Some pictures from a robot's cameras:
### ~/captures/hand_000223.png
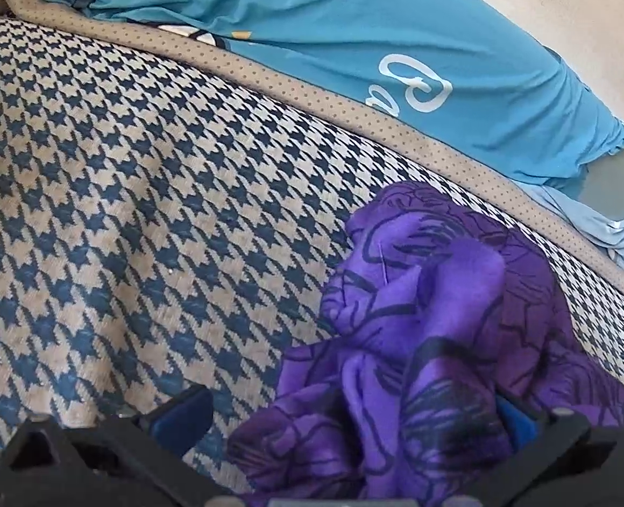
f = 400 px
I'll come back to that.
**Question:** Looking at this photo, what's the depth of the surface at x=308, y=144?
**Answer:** 0.323 m

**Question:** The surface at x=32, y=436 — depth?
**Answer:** 0.071 m

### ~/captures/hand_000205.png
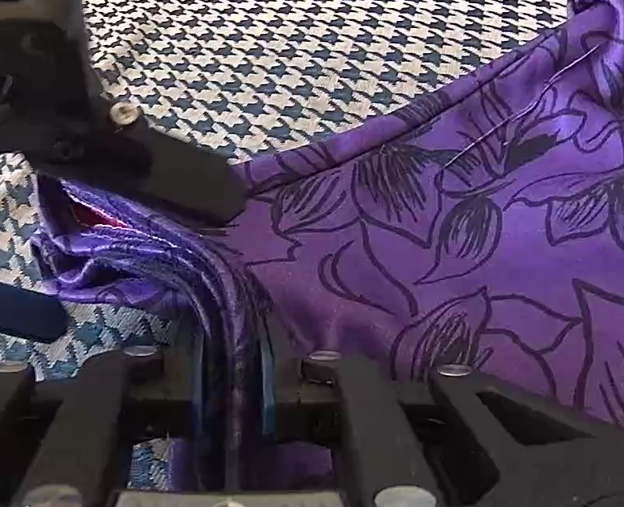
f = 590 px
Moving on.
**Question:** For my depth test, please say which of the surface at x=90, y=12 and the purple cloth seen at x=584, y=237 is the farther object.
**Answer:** the surface at x=90, y=12

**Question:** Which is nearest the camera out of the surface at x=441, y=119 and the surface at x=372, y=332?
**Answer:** the surface at x=372, y=332

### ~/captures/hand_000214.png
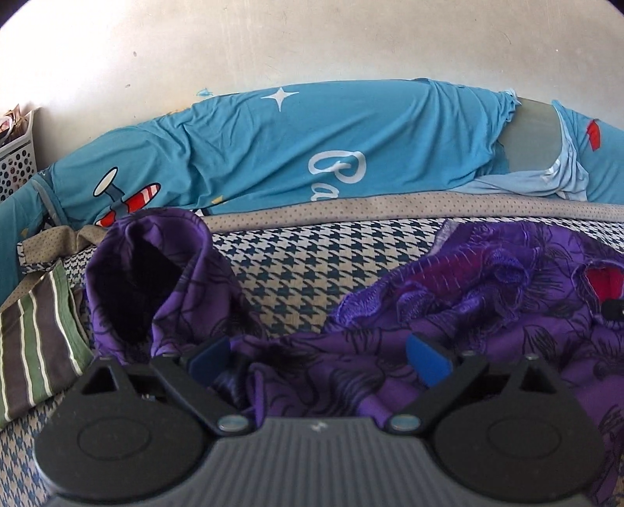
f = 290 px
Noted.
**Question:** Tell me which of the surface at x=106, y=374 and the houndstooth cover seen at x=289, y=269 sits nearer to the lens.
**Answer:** the surface at x=106, y=374

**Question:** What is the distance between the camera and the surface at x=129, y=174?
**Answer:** 0.389 m

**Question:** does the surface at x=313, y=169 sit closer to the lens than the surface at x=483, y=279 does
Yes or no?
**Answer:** no

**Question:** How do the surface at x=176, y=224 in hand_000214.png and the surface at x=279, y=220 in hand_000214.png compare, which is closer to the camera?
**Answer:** the surface at x=176, y=224 in hand_000214.png

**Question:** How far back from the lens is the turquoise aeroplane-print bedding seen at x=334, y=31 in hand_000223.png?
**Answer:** 0.346 m

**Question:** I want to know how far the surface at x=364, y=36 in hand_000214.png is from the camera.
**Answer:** 0.340 m

